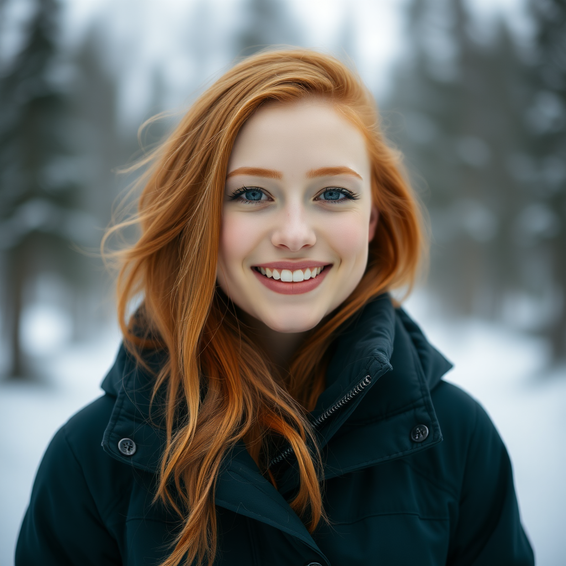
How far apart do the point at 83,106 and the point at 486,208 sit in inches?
118

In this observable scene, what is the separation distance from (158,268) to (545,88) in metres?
3.53

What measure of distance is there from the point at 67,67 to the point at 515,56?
316 centimetres

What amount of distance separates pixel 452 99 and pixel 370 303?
305 cm

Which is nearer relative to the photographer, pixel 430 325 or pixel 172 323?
pixel 172 323

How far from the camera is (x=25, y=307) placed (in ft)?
10.3

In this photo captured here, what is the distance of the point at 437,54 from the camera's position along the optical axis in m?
3.48

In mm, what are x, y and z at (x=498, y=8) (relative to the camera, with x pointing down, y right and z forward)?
(-1990, 1565, 3449)

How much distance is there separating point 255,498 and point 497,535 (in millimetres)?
527

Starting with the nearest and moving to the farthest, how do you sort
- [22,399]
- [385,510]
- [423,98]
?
[385,510]
[22,399]
[423,98]

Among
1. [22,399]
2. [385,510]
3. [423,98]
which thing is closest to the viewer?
[385,510]

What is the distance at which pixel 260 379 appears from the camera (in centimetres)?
96

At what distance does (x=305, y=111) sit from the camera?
0.86m

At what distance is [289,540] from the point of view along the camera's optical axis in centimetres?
83

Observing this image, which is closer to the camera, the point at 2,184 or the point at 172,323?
the point at 172,323

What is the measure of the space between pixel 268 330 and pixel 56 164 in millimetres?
2779

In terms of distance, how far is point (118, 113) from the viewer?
3320 millimetres

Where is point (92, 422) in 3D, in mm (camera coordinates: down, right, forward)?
(274, -376, 938)

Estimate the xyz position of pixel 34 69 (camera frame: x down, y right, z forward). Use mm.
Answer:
(-1410, -1644, 3148)

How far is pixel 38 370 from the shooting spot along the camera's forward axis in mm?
3062

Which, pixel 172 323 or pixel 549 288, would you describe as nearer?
pixel 172 323

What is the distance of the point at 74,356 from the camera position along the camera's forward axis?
318 centimetres

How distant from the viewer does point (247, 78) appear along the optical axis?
91 cm
